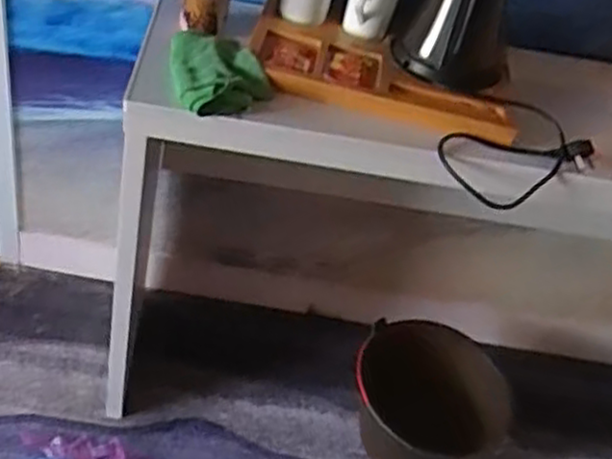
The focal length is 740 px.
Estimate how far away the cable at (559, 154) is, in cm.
93.2
